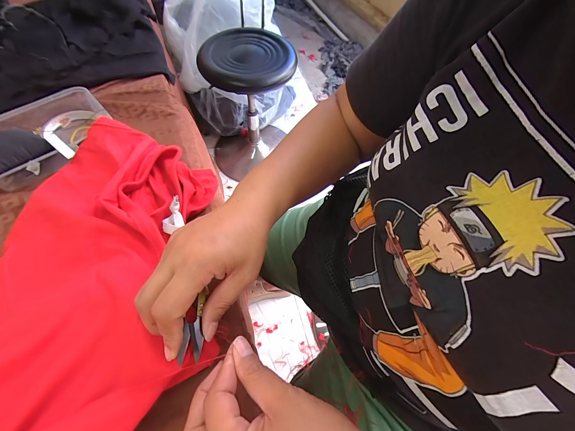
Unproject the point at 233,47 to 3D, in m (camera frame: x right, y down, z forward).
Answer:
(-0.189, -0.591, 0.898)

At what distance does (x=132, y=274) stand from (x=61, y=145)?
0.231 meters

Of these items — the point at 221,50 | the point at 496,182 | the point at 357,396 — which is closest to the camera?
the point at 496,182

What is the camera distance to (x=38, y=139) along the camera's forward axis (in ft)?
1.115

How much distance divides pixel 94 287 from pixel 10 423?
0.100m

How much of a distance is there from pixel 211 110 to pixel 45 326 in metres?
1.132

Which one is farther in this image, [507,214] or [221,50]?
[221,50]

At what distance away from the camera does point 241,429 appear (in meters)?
0.140

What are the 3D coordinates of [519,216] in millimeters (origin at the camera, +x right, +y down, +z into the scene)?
(128, 0, 141)

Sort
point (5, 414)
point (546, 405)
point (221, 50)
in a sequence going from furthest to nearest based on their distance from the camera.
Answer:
point (221, 50), point (5, 414), point (546, 405)

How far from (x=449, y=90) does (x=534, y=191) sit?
80mm

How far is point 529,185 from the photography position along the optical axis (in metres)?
0.143

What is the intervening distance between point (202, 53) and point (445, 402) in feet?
3.500

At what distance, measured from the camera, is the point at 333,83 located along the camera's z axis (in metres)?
1.572

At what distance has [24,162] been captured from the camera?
32.8 cm

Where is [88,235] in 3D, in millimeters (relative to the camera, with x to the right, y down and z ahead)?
(-211, 21, 271)

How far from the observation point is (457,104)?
0.168 m

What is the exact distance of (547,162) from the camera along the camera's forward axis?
140mm

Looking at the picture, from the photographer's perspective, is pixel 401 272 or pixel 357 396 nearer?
pixel 401 272

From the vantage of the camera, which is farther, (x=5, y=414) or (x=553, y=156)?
(x=5, y=414)

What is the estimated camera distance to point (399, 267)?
8.25 inches

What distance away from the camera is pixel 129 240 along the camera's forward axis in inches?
10.83
